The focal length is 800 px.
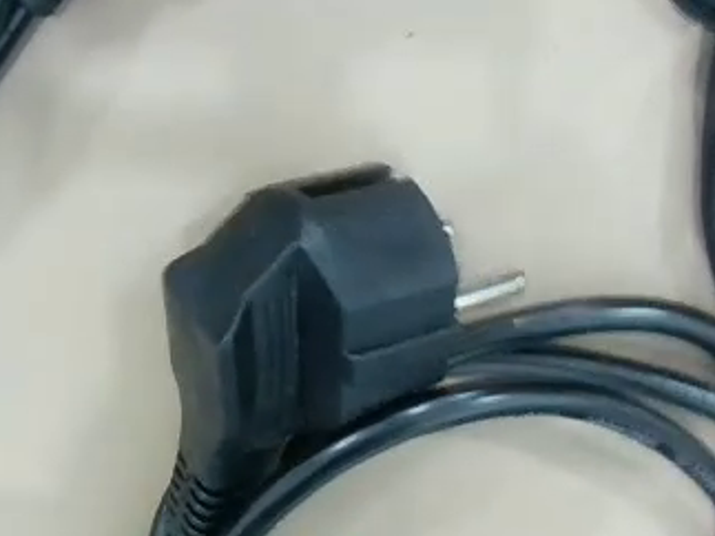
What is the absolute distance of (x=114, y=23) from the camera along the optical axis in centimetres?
12.9

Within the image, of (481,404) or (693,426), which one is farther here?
(693,426)

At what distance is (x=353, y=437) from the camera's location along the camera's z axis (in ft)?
0.414

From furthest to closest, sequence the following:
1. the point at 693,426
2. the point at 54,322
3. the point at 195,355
the point at 693,426, the point at 54,322, the point at 195,355

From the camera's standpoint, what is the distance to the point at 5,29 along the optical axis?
0.375ft

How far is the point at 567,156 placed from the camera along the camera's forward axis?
143 millimetres

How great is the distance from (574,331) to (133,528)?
0.092 meters

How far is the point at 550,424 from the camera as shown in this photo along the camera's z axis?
153 mm

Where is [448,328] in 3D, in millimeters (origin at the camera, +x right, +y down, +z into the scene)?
(14, 9, 122)

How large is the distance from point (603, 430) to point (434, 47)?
8.1 centimetres

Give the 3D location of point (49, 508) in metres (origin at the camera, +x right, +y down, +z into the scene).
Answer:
(-0.060, 0.045, 0.144)

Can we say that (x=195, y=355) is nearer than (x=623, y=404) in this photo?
Yes

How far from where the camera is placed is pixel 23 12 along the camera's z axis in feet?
0.385

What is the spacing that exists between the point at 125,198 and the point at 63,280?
0.061 ft

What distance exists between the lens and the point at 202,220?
0.138 m

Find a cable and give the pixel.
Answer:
(556,370)

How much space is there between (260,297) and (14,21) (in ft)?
0.196

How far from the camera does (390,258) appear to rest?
0.116 m
